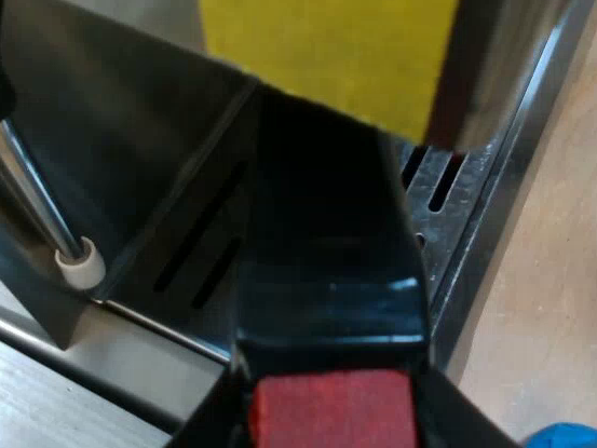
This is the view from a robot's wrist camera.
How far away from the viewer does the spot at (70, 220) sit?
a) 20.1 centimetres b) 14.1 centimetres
a
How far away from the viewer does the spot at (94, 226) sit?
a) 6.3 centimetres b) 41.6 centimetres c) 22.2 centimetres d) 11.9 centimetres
c
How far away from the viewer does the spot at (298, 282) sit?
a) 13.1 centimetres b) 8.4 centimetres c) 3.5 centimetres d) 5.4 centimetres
b
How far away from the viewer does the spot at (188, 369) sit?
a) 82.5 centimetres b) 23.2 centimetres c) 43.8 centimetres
b
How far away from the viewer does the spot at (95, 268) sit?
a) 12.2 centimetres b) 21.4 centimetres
b
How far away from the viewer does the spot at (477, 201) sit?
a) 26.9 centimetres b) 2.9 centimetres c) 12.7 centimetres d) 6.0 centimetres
a
